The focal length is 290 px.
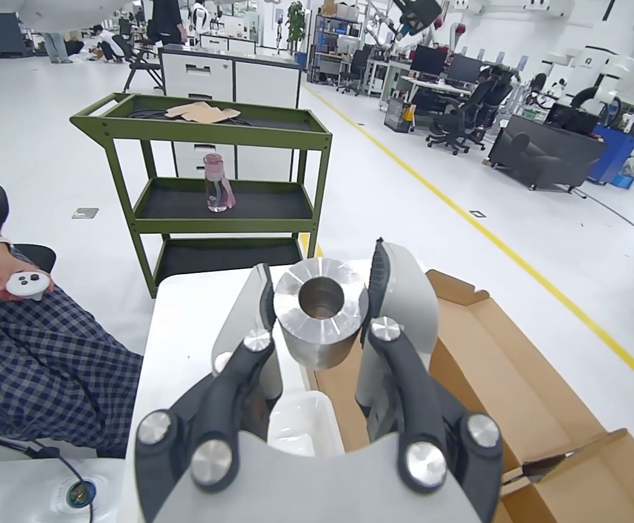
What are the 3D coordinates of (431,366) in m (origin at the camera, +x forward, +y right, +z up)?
(0.464, 0.191, -0.177)

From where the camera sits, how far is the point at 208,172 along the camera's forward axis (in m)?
1.095

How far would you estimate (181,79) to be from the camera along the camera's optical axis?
4.845 feet

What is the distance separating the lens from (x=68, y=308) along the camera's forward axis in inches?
24.09

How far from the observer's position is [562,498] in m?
0.287

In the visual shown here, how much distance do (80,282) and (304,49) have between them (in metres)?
5.659

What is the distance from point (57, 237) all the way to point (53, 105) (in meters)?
2.759

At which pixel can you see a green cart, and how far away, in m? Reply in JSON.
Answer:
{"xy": [221, 226], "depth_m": 1.027}

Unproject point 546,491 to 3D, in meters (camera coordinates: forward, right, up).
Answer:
(0.288, 0.264, -0.267)

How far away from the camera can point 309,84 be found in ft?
17.743

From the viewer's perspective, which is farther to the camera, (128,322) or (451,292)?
(128,322)

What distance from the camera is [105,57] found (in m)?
4.445

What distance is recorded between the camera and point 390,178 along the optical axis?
8.952ft

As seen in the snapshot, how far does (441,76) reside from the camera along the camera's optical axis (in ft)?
12.258

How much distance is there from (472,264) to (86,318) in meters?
1.916

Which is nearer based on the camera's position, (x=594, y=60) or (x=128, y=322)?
(x=128, y=322)

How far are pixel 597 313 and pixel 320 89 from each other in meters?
5.439

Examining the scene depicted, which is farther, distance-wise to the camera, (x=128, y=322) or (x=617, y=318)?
(x=617, y=318)

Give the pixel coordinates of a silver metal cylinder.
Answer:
[320,317]
